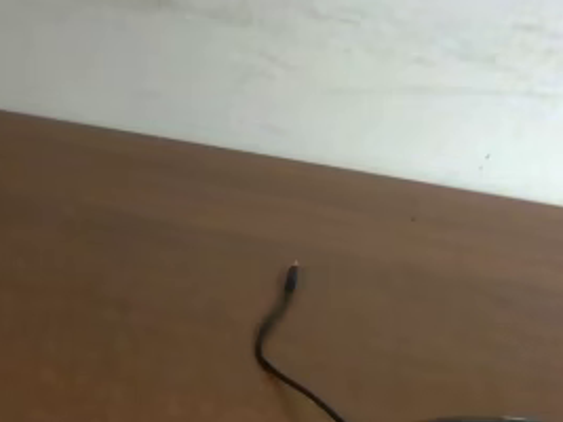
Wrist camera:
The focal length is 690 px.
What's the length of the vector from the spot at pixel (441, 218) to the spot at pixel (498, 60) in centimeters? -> 13.8 cm
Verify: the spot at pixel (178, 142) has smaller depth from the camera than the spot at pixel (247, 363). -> no
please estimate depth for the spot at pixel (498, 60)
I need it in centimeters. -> 58.0 cm
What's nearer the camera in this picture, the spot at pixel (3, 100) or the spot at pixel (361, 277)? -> the spot at pixel (361, 277)
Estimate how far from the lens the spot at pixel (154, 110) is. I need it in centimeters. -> 62.4 cm
